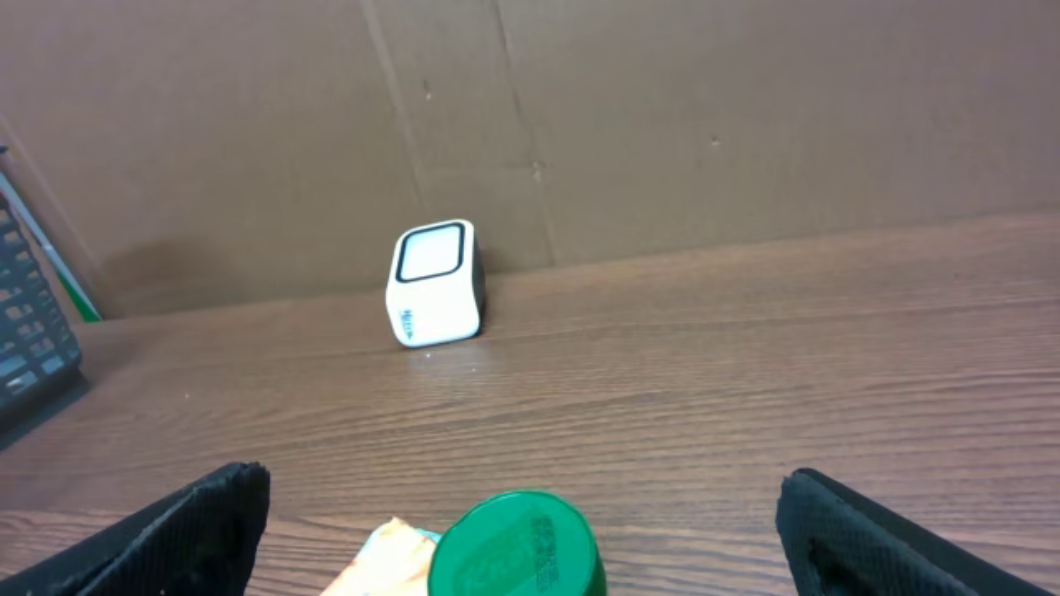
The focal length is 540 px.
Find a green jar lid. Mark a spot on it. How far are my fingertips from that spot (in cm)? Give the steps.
Where the fingertips would meet: at (524, 493), depth ≈ 9.5 cm
Green jar lid: at (517, 548), depth ≈ 20.4 cm
Forward = object depth − fingertip depth = 20.4 − 9.5 = 10.9 cm
Right of the fingertips ≈ -0.3 cm
Down from the fingertips ≈ 6.2 cm
Total distance = √(forward² + right² + down²) = √(10.9² + (-0.3)² + 6.2²) = 12.5 cm
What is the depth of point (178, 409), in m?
0.547
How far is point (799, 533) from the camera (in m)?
0.088
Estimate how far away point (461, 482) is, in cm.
35.9
